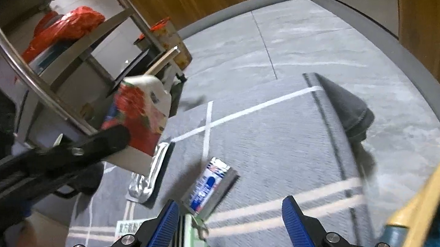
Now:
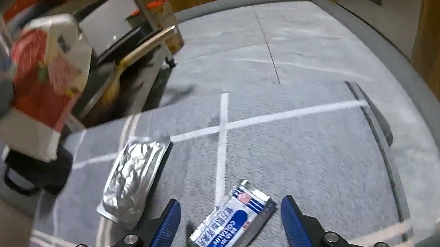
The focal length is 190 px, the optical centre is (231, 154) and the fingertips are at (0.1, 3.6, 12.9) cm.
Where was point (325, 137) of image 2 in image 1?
[277, 121]
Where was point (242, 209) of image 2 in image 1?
[212, 176]
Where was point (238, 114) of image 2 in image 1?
[218, 115]
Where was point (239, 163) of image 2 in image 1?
[216, 149]
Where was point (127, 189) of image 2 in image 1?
[143, 177]
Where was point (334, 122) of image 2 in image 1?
[286, 108]
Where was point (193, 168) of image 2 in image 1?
[188, 157]
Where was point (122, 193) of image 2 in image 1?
[141, 180]
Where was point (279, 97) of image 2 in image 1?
[247, 97]
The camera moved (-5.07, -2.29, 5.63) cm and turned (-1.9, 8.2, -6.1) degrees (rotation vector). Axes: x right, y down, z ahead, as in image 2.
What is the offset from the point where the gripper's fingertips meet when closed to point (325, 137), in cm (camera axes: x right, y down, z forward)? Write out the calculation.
In image 1: (277, 121)
Lens distortion: too large to triangulate
Depth ≈ 13.8 cm
Right of the camera ≈ 7.5 cm
Down from the camera ≈ -1.4 cm
From the fingertips = (right, down, depth) − fingertips = (7.5, -1.4, 13.8) − (0.1, 3.6, 12.9) = (7.4, -5.0, 0.9) cm
Between the fingers? no
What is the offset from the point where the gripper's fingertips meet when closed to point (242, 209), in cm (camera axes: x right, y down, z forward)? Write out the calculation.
In image 1: (212, 176)
Lens distortion: small
With the camera's turn undone = (212, 176) rotated by (1.9, -8.2, 6.1) degrees = (182, 166)
Shift in x = 182 − 242 = -60 px
Pixels from centre = 182 − 231 = -49 px
Depth = (focal length × move right − pixels from centre × move ahead) / shift = (190 × (-5.07) − (-49) × 5.63) / (-60) = (-963.3 − (-275.87)) / (-60) = -687.43 / (-60) = 11.5 cm
Right of the camera = (x − centre x) × depth / focal length = (242 − 231) × 11.5 / 190 = 0.7 cm
Down from the camera = (y − centre y) × depth / focal length = (209 − 154) × 11.5 / 190 = 3.3 cm
From the fingertips = (right, down, depth) − fingertips = (0.7, 3.3, 11.5) − (0.1, 3.6, 12.9) = (0.6, -0.3, -1.4) cm
Between the fingers? yes
